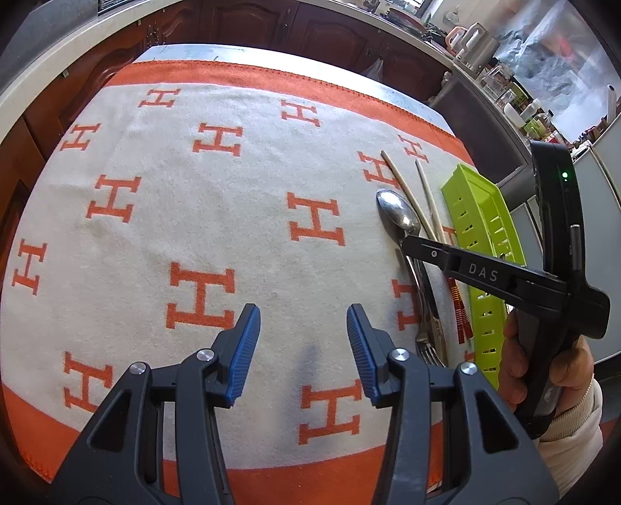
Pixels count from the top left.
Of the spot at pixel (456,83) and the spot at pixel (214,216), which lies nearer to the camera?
spot at pixel (214,216)

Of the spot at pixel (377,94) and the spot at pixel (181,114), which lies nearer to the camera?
spot at pixel (181,114)

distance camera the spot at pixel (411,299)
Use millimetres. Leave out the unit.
193

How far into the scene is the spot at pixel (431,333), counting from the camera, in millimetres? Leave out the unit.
182

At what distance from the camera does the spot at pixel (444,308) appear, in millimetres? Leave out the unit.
201

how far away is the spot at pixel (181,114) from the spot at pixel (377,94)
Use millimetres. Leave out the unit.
341

